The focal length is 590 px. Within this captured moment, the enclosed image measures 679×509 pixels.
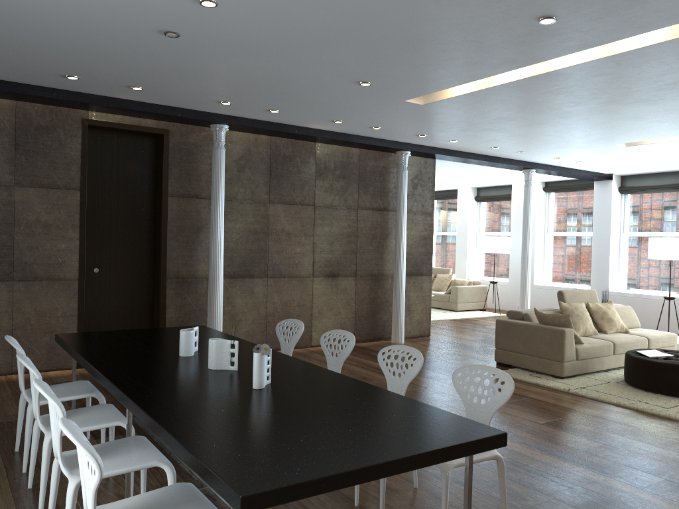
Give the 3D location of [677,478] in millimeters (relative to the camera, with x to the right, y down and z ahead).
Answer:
(2232, 1479, 3886)

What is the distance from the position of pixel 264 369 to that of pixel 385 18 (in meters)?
2.43

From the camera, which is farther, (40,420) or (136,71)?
(136,71)

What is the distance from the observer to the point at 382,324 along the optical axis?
905cm

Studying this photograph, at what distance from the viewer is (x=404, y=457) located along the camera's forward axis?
2117 mm

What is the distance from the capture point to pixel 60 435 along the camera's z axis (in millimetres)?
2600

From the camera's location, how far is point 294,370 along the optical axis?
3497mm

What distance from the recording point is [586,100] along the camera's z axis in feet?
19.4

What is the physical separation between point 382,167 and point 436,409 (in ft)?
21.5

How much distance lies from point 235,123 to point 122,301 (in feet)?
8.37

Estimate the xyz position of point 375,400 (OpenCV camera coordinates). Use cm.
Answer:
(18, 71, 287)

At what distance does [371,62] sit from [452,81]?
3.01ft

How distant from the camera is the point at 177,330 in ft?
16.1

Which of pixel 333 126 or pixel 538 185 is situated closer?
pixel 333 126

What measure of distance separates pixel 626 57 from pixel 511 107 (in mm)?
1775

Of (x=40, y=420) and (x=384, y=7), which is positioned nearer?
(x=40, y=420)

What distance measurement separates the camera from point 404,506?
336 cm

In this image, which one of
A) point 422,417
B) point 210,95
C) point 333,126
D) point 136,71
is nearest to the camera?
point 422,417

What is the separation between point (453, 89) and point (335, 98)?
1.21 metres

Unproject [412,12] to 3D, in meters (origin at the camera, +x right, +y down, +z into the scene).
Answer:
(0.47, -1.56, 3.81)

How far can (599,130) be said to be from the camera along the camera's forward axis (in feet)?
24.2

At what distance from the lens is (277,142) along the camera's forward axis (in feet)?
26.0

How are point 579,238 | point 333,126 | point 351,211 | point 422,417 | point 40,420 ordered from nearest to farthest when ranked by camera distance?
point 422,417, point 40,420, point 333,126, point 351,211, point 579,238
